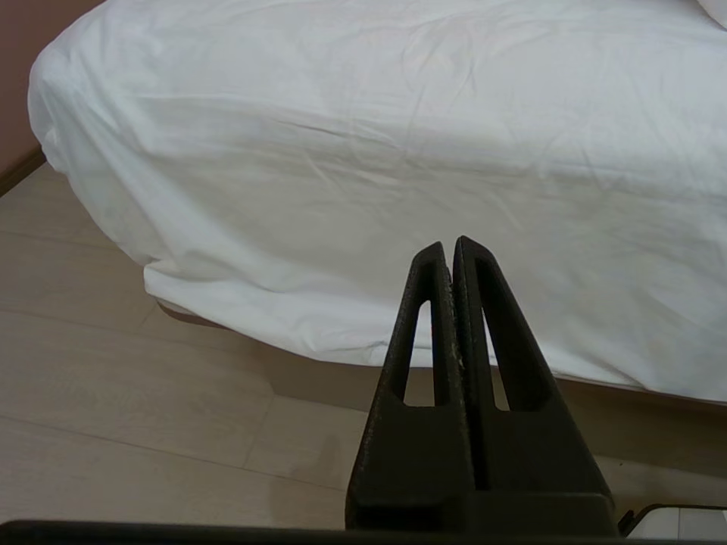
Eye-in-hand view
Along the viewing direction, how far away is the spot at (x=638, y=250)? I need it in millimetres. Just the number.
391
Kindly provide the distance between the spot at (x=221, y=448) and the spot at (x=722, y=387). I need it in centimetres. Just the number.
67.5
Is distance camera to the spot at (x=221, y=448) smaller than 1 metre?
Yes
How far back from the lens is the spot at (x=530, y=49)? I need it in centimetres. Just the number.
41.1
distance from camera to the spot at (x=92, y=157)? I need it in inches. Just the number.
20.4
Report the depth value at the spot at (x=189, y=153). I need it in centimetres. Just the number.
46.9
